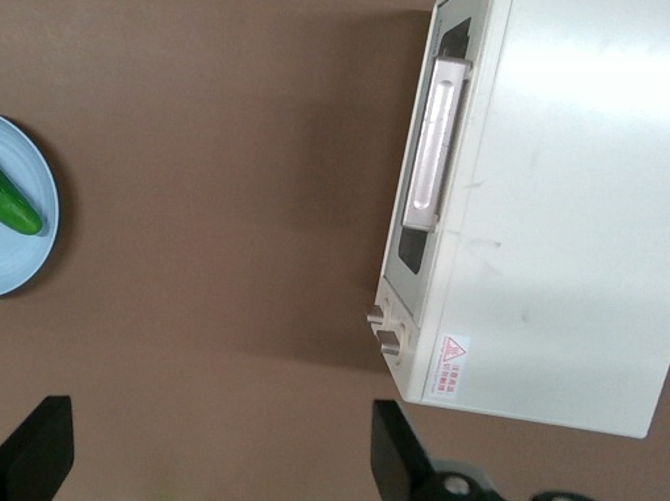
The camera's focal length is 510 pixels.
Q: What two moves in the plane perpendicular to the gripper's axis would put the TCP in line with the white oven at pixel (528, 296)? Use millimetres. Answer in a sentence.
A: To center the white oven at pixel (528, 296) on the tool axis, the gripper moves 213 millimetres right and 32 millimetres down.
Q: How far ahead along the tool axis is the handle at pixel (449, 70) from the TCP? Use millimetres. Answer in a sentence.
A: The axial distance from the jaws to the handle is 247 millimetres.
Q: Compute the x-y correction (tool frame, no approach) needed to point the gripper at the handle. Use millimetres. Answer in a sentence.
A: To aim the arm at the handle, jog it 148 millimetres right and 140 millimetres up.
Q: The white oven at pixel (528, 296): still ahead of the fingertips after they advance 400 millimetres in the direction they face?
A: no
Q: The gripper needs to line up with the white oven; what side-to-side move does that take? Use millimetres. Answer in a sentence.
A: The lateral shift required before the jaws line up with the white oven is 213 millimetres right.
